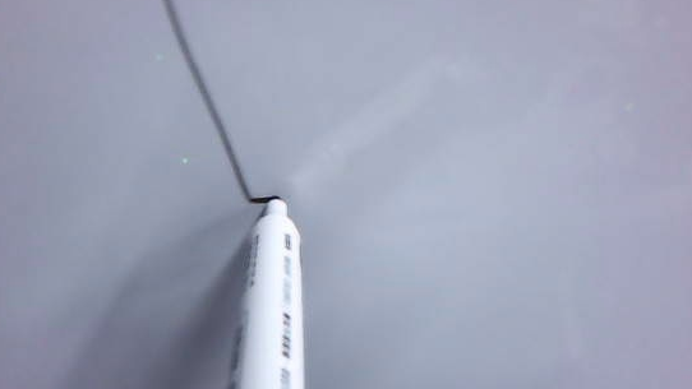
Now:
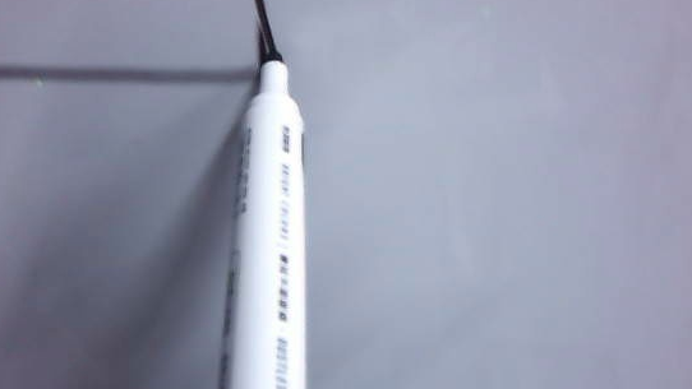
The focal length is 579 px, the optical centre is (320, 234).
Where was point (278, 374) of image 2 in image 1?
moved
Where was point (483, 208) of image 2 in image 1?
out of view
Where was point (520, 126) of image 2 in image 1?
out of view
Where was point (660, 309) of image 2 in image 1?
out of view
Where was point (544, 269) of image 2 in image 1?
out of view
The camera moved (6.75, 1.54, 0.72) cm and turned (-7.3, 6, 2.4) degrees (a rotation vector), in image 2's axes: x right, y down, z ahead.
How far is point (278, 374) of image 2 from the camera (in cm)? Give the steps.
In image 1: it moved, so can't triangulate
Depth ≈ 9.8 cm
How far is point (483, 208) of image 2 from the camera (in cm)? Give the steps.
In image 1: out of view, so can't triangulate
Depth ≈ 17.8 cm
